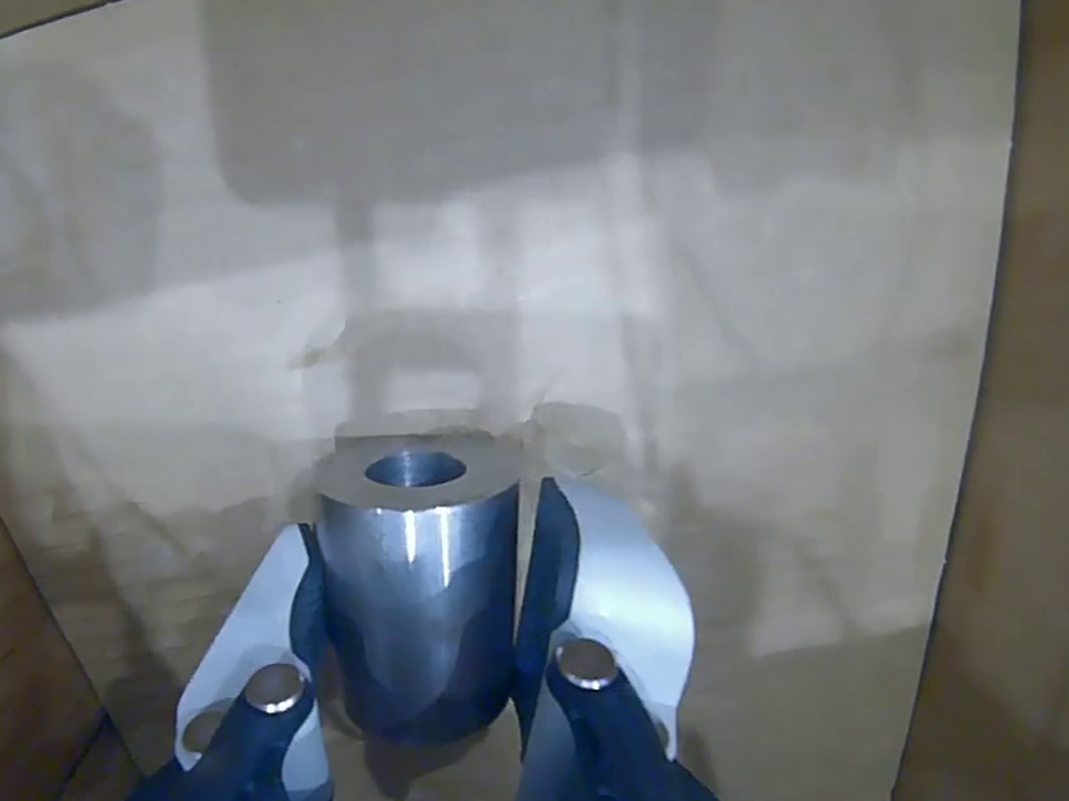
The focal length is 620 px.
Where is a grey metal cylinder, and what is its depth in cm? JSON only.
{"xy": [418, 518], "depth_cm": 9.5}
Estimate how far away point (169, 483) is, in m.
0.14
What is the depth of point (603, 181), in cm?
11.6
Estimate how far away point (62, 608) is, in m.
0.15
